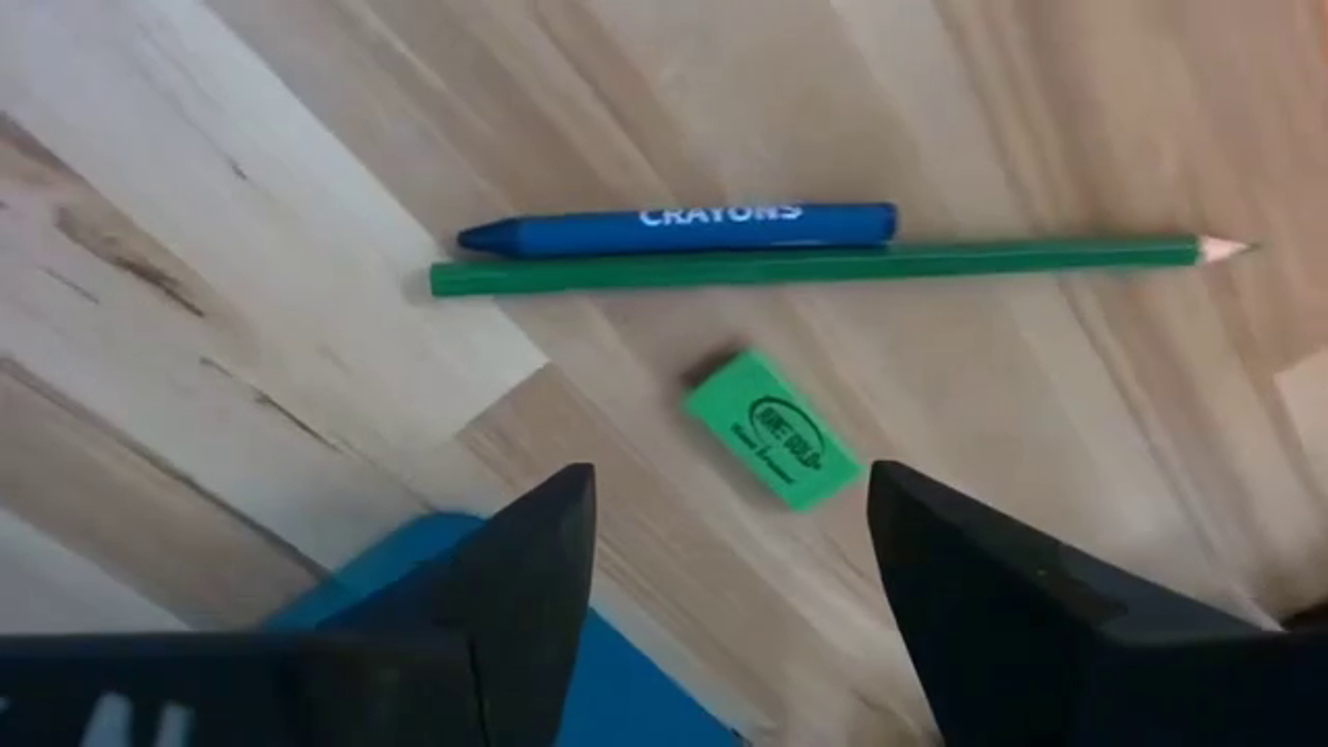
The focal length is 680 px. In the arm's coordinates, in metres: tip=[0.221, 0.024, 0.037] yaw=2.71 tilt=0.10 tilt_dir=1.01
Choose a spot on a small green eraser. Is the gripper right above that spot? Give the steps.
Small green eraser: at (772, 432)
Going straight down, the gripper lands at: (725, 365)
Error right in the image: about 0.012 m
Error up in the image: about -0.018 m
Image right, in the arm's axes = (cos(yaw), sin(yaw)) = (cos(2.71), sin(2.71)) = (-0.908, 0.418)
Image up, in the arm's axes = (-sin(yaw), cos(yaw)) = (-0.418, -0.908)
Move = error right * image right + error up * image up = 0.012 * (-0.908, 0.418) + (-0.018) * (-0.418, -0.908) = (-0.003, 0.021) m
New position = tip + move = (0.221, 0.024) + (-0.003, 0.021) = (0.218, 0.045) m
Distance to move = sqrt((-0.003)^2 + 0.021^2) = 0.021 m
Lined up (within 0.02 m)? 0.021 >= 0.02, so no
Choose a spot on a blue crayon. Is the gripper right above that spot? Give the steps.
Blue crayon: at (679, 225)
Going straight down, the gripper lands at: (725, 365)
Error right in the image: about -0.010 m
Error up in the image: about 0.032 m
Image right, in the arm's axes = (cos(yaw), sin(yaw)) = (cos(2.71), sin(2.71)) = (-0.908, 0.418)
Image up, in the arm's axes = (-sin(yaw), cos(yaw)) = (-0.418, -0.908)
Move = error right * image right + error up * image up = -0.010 * (-0.908, 0.418) + 0.032 * (-0.418, -0.908) = (-0.004, -0.033) m
New position = tip + move = (0.221, 0.024) + (-0.004, -0.033) = (0.217, -0.009) m
Distance to move = sqrt((-0.004)^2 + (-0.033)^2) = 0.033 m
Lined up (within 0.02 m)? 0.033 >= 0.02, so no
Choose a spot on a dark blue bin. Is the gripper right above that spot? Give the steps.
Dark blue bin: at (619, 681)
Going straight down, the gripper lands at: (725, 365)
Error right in the image: about -0.028 m
Error up in the image: about -0.104 m
Image right, in the arm's axes = (cos(yaw), sin(yaw)) = (cos(2.71), sin(2.71)) = (-0.908, 0.418)
Image up, in the arm's axes = (-sin(yaw), cos(yaw)) = (-0.418, -0.908)
Move = error right * image right + error up * image up = -0.028 * (-0.908, 0.418) + (-0.104) * (-0.418, -0.908) = (0.069, 0.083) m
New position = tip + move = (0.221, 0.024) + (0.069, 0.083) = (0.290, 0.107) m
Distance to move = sqrt(0.069^2 + 0.083^2) = 0.108 m
Lined up (within 0.02 m)? 0.108 >= 0.02, so no
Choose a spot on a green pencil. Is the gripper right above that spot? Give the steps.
Green pencil: at (833, 264)
Going straight down, the gripper lands at: (725, 365)
Error right in the image: about 0.021 m
Error up in the image: about 0.023 m
Image right, in the arm's axes = (cos(yaw), sin(yaw)) = (cos(2.71), sin(2.71)) = (-0.908, 0.418)
Image up, in the arm's axes = (-sin(yaw), cos(yaw)) = (-0.418, -0.908)
Move = error right * image right + error up * image up = 0.021 * (-0.908, 0.418) + 0.023 * (-0.418, -0.908) = (-0.029, -0.012) m
New position = tip + move = (0.221, 0.024) + (-0.029, -0.012) = (0.192, 0.012) m
Distance to move = sqrt((-0.029)^2 + (-0.012)^2) = 0.031 m
Lined up (within 0.02 m)? 0.031 >= 0.02, so no
